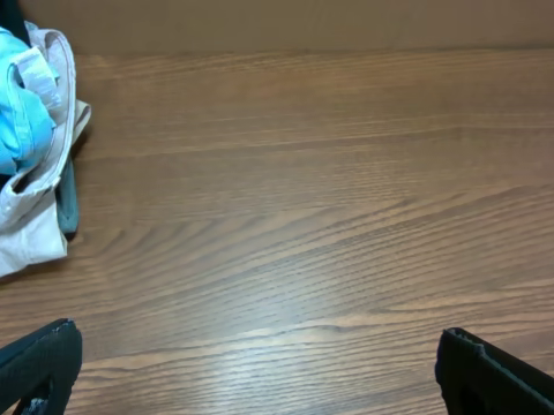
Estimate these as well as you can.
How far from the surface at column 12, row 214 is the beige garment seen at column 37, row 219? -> 29 mm
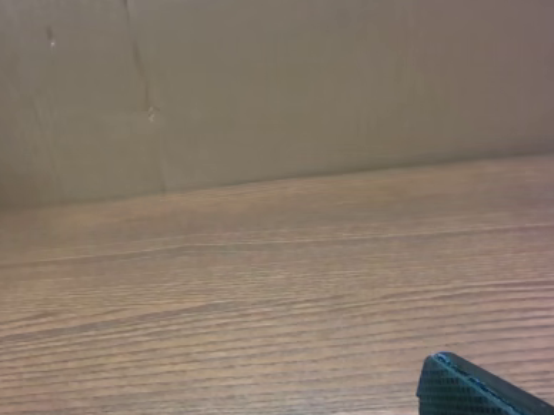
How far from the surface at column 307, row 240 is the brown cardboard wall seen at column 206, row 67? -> 243 mm
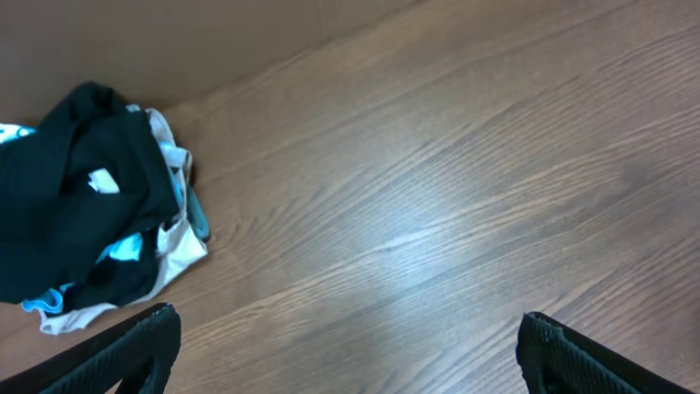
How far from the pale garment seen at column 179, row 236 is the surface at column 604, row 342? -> 585 mm
